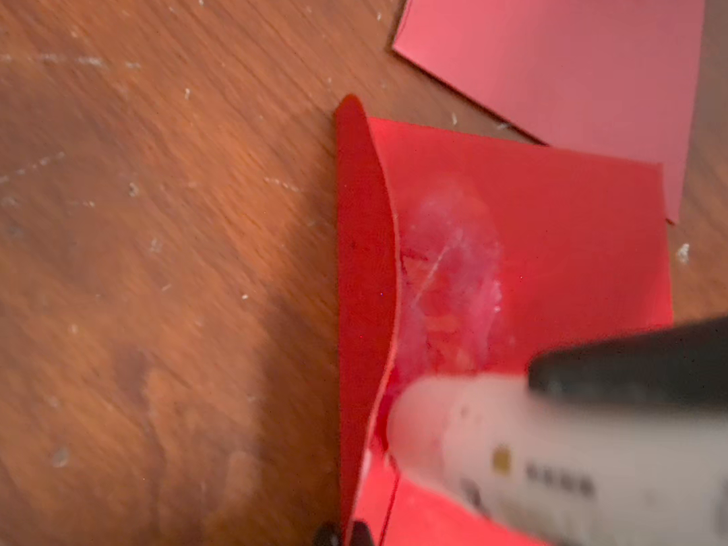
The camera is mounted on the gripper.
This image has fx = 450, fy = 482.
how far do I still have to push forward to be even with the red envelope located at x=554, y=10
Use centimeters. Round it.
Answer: 10
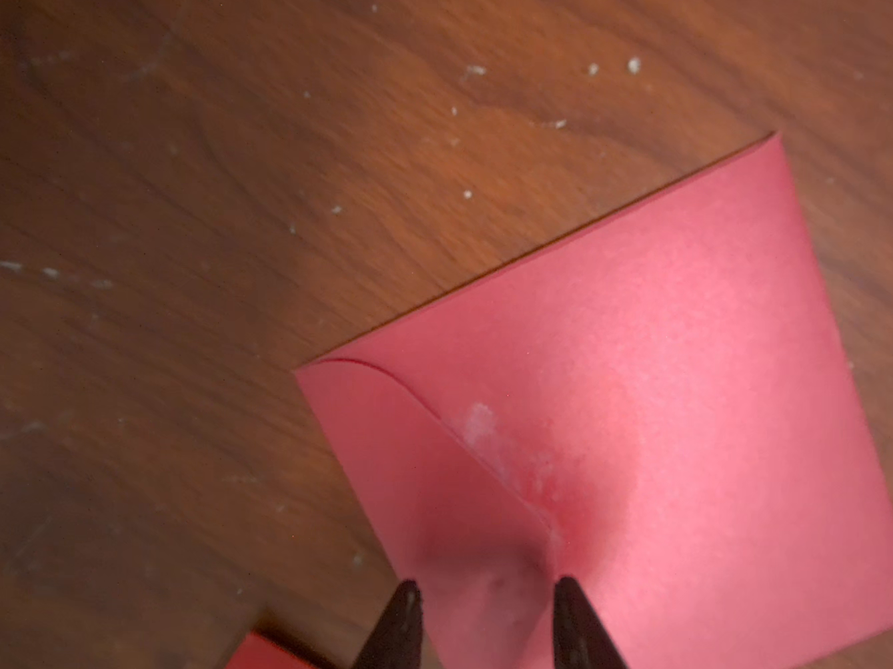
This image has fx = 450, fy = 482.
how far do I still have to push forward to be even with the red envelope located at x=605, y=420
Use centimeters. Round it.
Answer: 2
